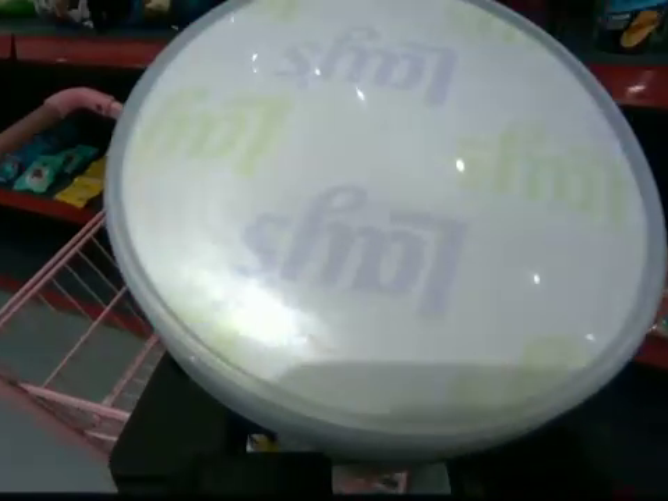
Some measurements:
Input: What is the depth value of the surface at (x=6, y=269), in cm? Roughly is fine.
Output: around 159 centimeters
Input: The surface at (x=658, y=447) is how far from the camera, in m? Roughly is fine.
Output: around 1.00 meters
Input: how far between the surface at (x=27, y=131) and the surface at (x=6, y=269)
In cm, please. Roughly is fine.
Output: around 129 centimeters
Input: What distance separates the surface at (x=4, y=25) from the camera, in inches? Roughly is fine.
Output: around 33 inches
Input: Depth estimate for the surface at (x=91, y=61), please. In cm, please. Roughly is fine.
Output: around 74 centimeters
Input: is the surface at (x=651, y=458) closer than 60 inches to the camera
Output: yep
